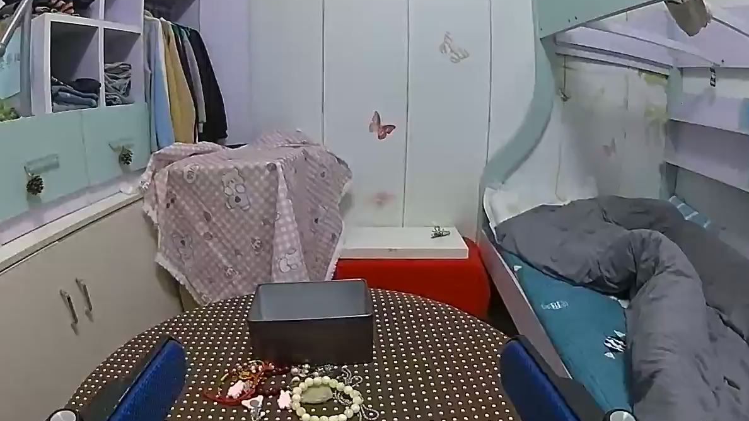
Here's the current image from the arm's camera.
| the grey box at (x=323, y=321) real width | 140 mm |
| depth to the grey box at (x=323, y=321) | 427 mm |
